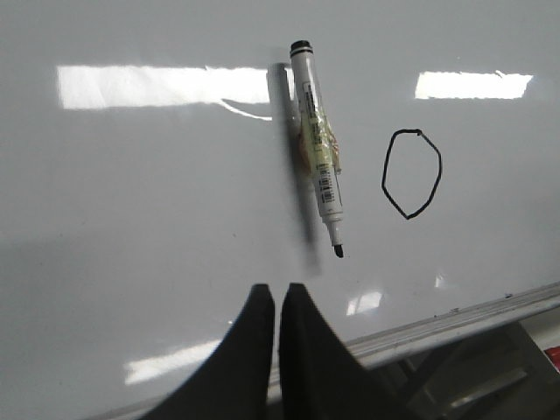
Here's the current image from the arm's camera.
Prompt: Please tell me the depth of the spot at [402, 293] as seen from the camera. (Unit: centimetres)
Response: 31 cm

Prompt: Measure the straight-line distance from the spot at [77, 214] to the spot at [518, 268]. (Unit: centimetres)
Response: 35 cm

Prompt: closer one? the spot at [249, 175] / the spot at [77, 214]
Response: the spot at [77, 214]

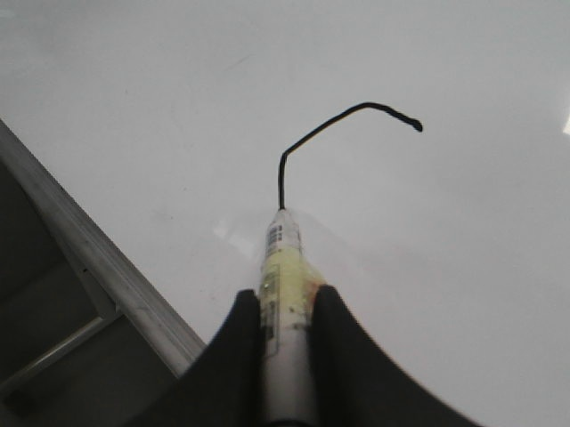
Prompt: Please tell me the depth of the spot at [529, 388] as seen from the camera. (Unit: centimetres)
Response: 16 cm

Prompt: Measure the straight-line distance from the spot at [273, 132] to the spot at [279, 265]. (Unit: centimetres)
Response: 11 cm

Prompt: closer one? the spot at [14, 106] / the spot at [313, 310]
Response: the spot at [313, 310]

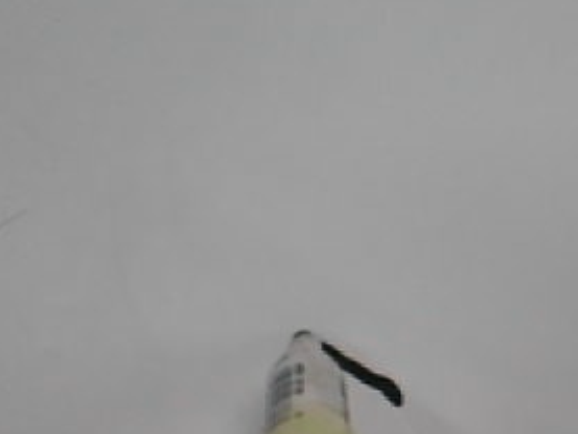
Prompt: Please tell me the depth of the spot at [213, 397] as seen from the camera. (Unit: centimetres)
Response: 22 cm

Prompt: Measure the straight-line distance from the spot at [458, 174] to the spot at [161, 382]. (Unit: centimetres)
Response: 8 cm

